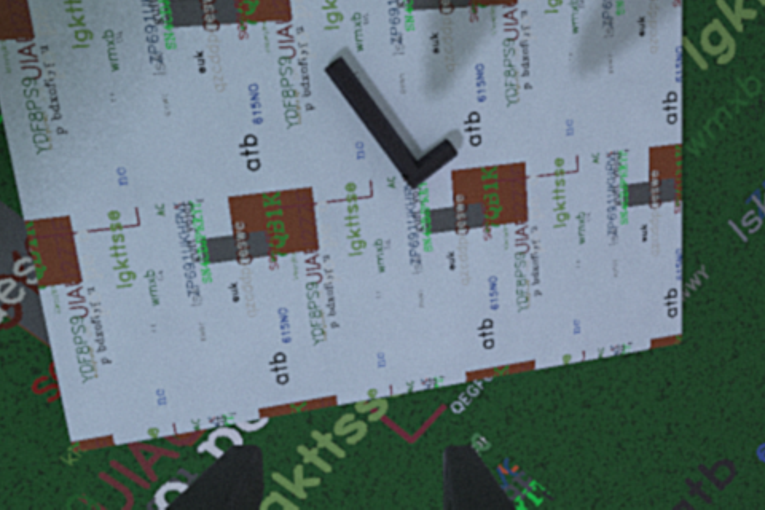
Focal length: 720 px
Would you need to slide right to line up with the book?
Options: No | Yes
No
What left-right shift would put the TCP in line with the hex key in cm?
right by 0.2cm
Does the ray from the fingers go within 5cm of point (504, 447)?
Options: No | Yes
No
Check: point (686, 156) lies to the left of the end effector?
Options: Yes | No
No
Which way should I jog the tool to line it up with point (572, 18), left or right?
Options: right | left
right
